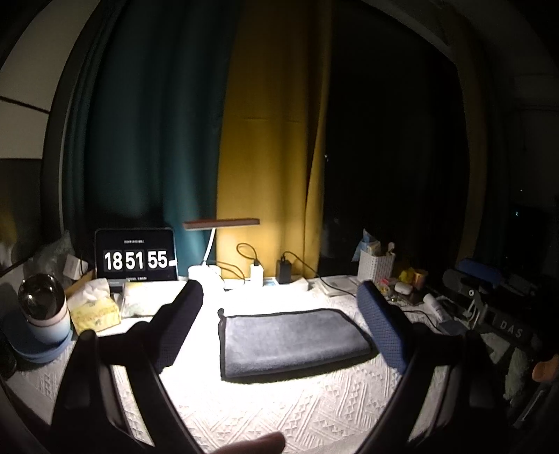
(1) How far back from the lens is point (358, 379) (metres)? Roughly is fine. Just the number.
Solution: 0.29
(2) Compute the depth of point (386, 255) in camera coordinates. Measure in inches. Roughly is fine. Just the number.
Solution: 26
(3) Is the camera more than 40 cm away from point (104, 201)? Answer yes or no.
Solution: Yes.
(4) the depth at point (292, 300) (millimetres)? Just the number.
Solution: 579
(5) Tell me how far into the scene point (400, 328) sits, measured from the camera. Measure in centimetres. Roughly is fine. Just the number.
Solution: 7
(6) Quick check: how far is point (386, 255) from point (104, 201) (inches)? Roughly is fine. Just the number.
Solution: 37
